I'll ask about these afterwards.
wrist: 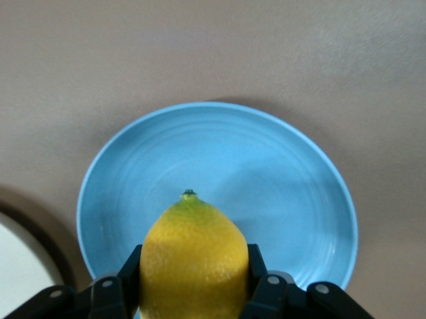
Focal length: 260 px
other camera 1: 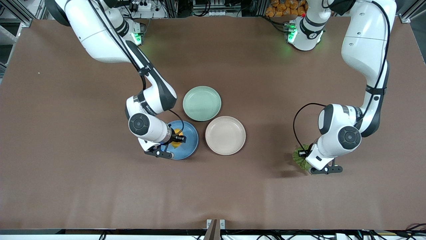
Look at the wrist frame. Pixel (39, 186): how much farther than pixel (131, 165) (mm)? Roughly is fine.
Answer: It's 36 mm farther away.
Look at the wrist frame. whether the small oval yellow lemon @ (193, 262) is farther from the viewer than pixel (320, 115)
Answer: no
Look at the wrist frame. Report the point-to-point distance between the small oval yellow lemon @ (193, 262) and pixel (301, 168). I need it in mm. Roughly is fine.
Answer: I'd say 92 mm.
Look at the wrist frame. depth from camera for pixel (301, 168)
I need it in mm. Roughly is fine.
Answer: The camera is 163 mm from pixel (301, 168).
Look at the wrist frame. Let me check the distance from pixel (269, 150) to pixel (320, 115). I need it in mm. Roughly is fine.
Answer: Around 42 mm, point to point.
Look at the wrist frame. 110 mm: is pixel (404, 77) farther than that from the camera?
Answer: yes
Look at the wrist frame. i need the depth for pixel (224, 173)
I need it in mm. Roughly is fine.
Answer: That's 174 mm.
